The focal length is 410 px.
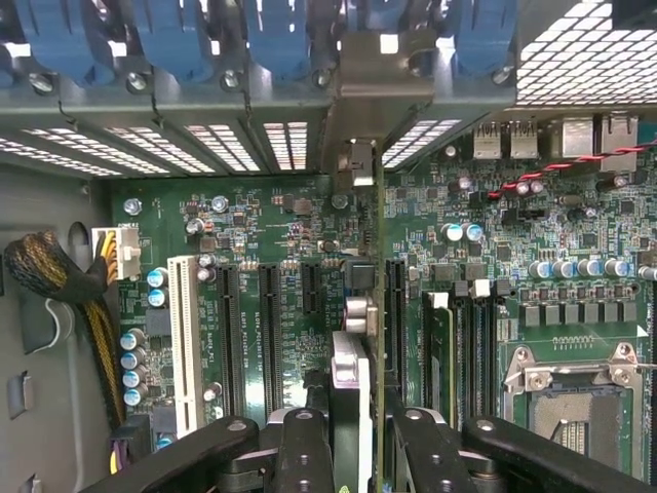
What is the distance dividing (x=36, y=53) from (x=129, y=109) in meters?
0.02

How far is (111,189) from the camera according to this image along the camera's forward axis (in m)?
0.19

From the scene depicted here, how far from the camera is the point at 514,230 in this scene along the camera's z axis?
0.20 m

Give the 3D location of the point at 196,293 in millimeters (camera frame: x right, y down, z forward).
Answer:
(-62, 20, 192)

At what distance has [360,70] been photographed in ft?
0.28

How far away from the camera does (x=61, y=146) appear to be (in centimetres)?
11.8

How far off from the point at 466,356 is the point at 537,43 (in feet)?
0.48

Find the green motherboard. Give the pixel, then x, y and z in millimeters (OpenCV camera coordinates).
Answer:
[257, 226], at (-34, -12, 198)

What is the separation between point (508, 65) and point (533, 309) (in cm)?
14.7

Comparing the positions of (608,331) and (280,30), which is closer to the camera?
(280,30)

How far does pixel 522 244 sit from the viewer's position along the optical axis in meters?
0.20

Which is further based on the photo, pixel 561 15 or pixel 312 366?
pixel 312 366

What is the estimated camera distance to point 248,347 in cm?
20.0

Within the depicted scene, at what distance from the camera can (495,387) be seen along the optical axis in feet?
0.68

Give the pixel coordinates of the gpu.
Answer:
(352, 381)

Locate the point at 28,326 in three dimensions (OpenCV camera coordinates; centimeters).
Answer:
(-10.8, 2.7, 14.4)

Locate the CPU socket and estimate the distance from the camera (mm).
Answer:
[569,407], 209 mm

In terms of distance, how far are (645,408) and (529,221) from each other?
120mm

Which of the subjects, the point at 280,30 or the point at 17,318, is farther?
the point at 17,318

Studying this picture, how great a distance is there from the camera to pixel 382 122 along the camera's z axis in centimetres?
10.4
